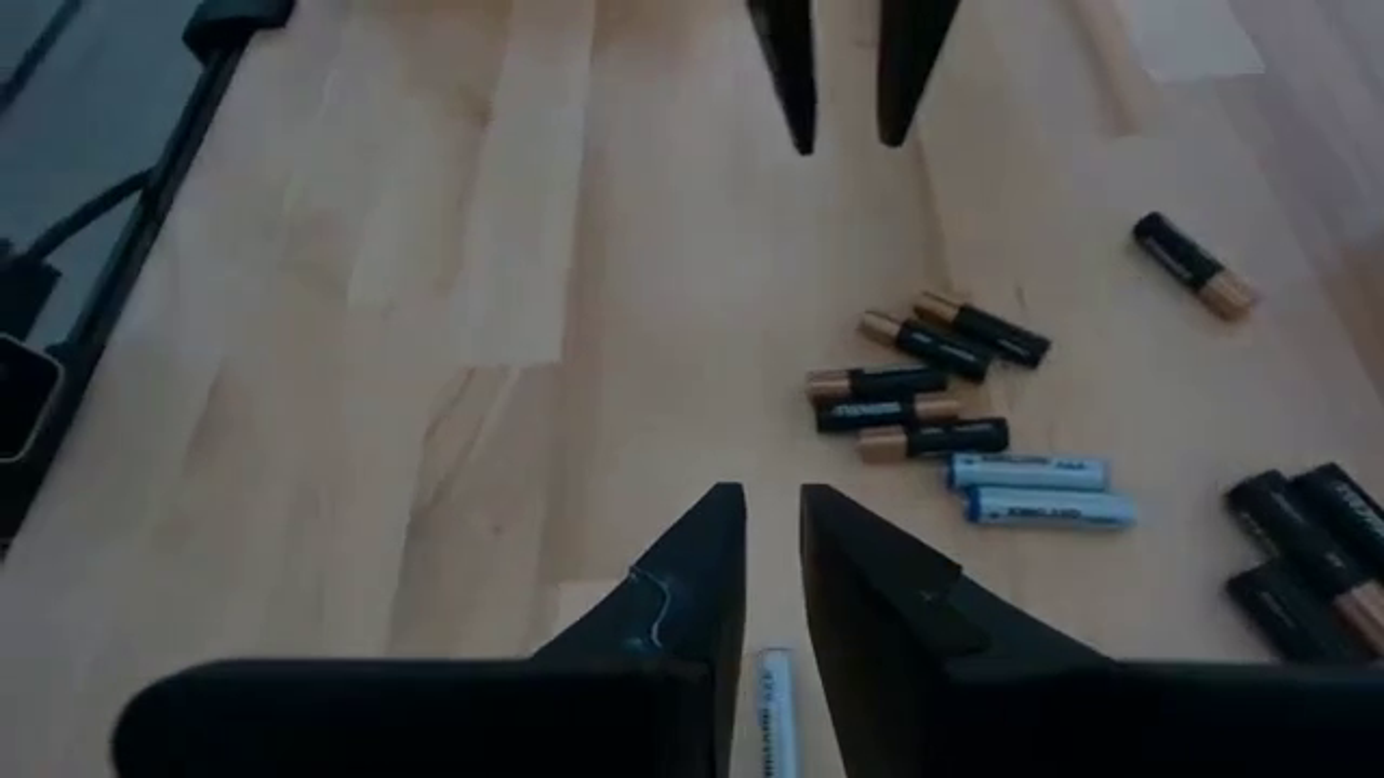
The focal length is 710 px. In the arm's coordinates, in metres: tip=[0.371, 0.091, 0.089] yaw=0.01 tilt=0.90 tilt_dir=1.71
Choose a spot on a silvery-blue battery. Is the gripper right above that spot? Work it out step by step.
Silvery-blue battery: pixel (1078, 474)
Spot straight below the gripper: (794, 640)
Error right in the image ≈ 0.081 m
Error up in the image ≈ 0.041 m
Image right, in the arm's axes = (cos(yaw), sin(yaw)) = (cos(0.01), sin(0.01)) = (1.000, 0.010)
Image up, in the arm's axes = (-sin(yaw), cos(yaw)) = (-0.010, 1.000)
Move = error right × image right + error up × image up = 0.081 × (1.000, 0.010) + 0.041 × (-0.010, 1.000) = (0.081, 0.042) m
New position = tip + move = (0.371, 0.091) + (0.081, 0.042) = (0.452, 0.133) m
Distance to move = √(0.081² + 0.042²) = 0.091 m
Lined up (within 0.02 m)? 0.091 ≥ 0.02, so no
